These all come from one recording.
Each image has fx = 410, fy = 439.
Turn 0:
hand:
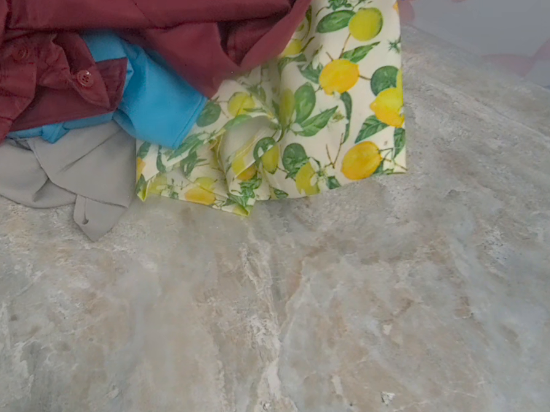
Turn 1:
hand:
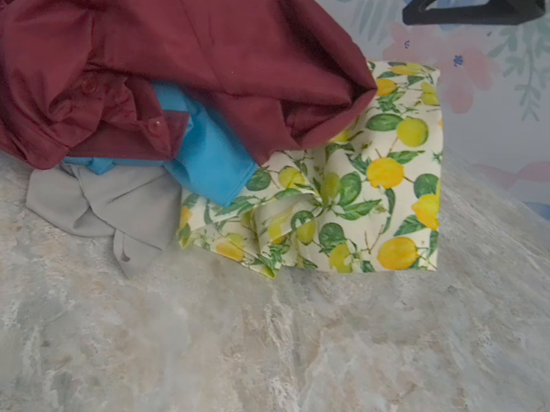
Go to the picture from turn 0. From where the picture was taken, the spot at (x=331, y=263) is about 0.326 meters away.
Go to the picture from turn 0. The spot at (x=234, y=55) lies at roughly 0.282 meters from the camera.
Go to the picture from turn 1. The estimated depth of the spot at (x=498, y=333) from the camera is 0.421 meters.
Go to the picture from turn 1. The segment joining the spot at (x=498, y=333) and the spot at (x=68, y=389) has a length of 0.362 meters.
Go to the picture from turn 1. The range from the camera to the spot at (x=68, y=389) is 0.235 meters.
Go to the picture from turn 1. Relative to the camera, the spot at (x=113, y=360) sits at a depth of 0.258 meters.
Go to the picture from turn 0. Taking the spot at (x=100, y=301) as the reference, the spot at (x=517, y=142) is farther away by 0.188 meters.
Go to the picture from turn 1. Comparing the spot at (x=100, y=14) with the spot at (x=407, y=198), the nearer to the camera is the spot at (x=100, y=14).
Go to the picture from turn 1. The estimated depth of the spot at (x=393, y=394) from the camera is 0.338 meters.
